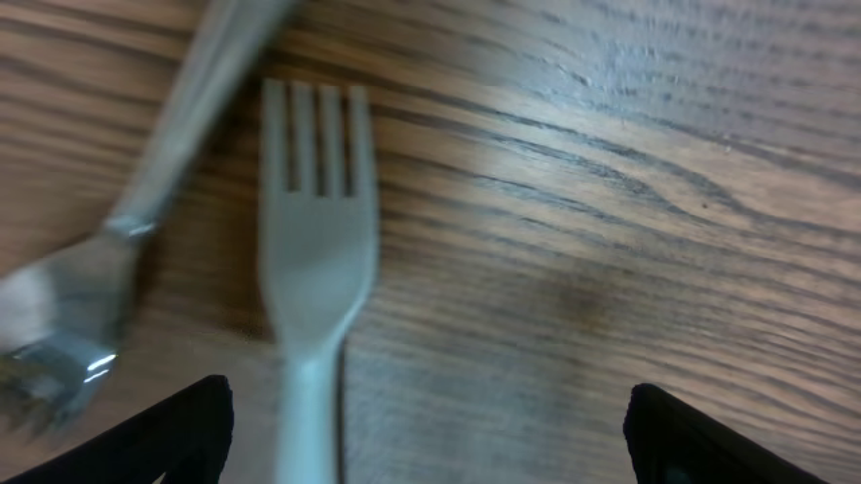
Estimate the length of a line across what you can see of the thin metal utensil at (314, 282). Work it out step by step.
Physical span ≈ 2.7 cm
Opposite edges: (259, 281), (372, 284)
Span in pixels = √((372 - 259)² + (284 - 281)²) = 113 px
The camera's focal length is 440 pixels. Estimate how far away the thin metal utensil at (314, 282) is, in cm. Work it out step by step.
Distance from the camera = focal length · physical span / span in pixels = 440 · 2.7 / 113 = 10.5 cm
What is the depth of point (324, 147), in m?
0.10
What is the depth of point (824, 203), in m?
0.10
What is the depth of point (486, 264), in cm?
10.4
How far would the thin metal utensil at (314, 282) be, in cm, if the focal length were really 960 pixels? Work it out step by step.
Distance from the camera = focal length · physical span / span in pixels = 960 · 2.7 / 113 = 22.9 cm
